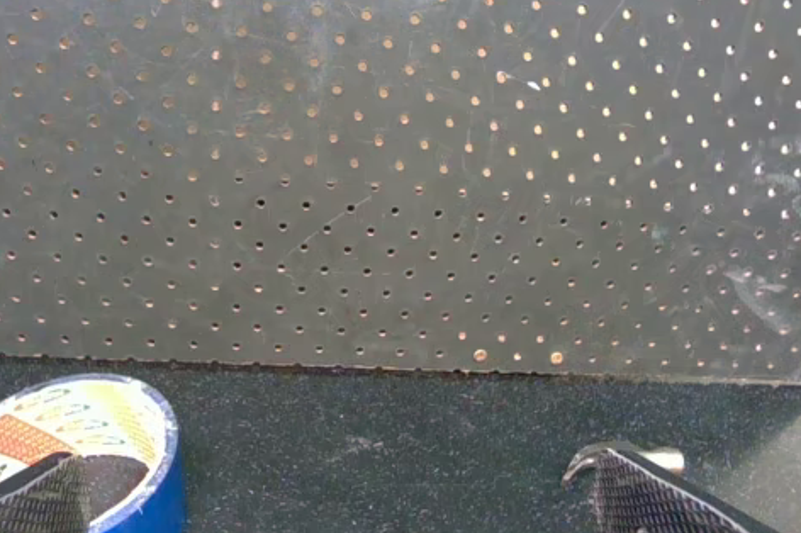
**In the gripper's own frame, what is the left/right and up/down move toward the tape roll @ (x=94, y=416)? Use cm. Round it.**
12 centimetres to the left / 11 centimetres down

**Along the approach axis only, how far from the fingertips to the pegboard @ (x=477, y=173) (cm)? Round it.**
24 centimetres

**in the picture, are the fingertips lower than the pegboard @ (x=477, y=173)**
yes

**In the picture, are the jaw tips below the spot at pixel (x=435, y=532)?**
no

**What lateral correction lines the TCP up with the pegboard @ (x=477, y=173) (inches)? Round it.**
3 inches to the right

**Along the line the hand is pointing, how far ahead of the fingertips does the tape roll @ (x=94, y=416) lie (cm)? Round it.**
13 centimetres

